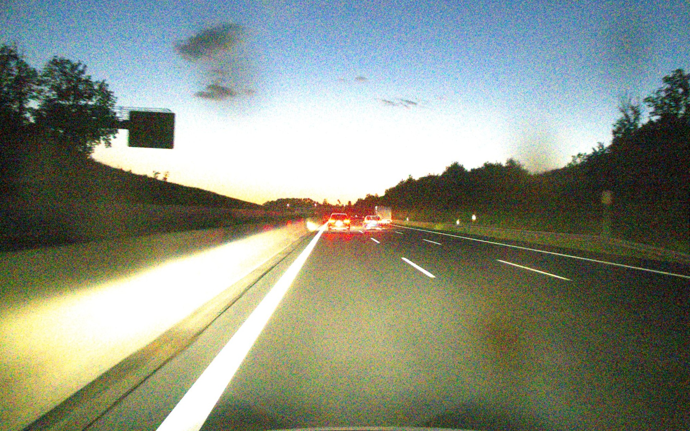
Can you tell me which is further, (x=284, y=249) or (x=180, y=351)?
(x=284, y=249)

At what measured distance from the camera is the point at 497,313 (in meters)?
9.32

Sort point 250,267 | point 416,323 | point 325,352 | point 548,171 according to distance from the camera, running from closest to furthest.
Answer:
point 325,352 → point 416,323 → point 250,267 → point 548,171

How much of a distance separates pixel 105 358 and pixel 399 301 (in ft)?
19.3

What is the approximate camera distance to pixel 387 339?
7253mm

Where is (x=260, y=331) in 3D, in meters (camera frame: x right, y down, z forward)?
(-1.19, 1.50, 7.65)

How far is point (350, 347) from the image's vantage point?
6.78m

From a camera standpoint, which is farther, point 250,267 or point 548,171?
point 548,171

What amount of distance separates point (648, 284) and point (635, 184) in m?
32.5

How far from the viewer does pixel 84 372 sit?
5.10 m

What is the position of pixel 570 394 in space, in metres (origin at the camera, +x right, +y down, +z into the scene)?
(1.91, 1.50, 5.03)

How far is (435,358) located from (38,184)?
55.3m

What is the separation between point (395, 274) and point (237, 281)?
4.45 meters

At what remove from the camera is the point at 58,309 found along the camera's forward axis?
5029 millimetres

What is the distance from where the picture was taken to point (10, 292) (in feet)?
14.2

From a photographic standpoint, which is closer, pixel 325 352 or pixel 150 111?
pixel 325 352

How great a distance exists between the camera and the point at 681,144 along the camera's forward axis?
44.0 metres

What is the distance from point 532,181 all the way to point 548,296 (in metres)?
63.6

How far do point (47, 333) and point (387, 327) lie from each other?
4507mm

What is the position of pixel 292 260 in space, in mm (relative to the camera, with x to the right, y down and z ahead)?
(-1935, 1524, 19300)

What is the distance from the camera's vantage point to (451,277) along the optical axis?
14.8 m

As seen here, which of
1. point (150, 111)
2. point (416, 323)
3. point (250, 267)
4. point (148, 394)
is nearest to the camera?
point (148, 394)

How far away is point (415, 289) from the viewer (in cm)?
1235
